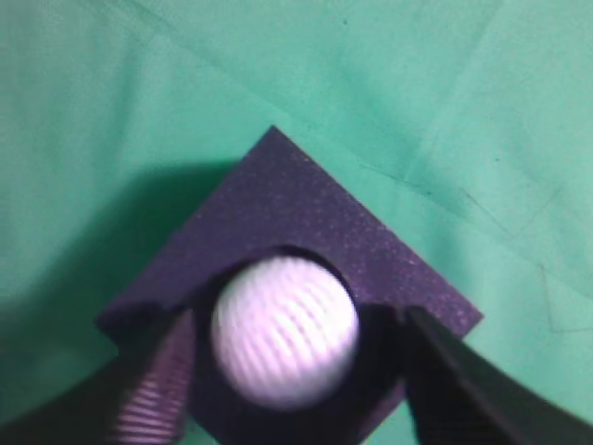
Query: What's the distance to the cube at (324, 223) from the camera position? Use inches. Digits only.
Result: 5.1
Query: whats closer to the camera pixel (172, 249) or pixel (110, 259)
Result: pixel (172, 249)
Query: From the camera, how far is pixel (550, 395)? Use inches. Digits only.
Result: 8.1
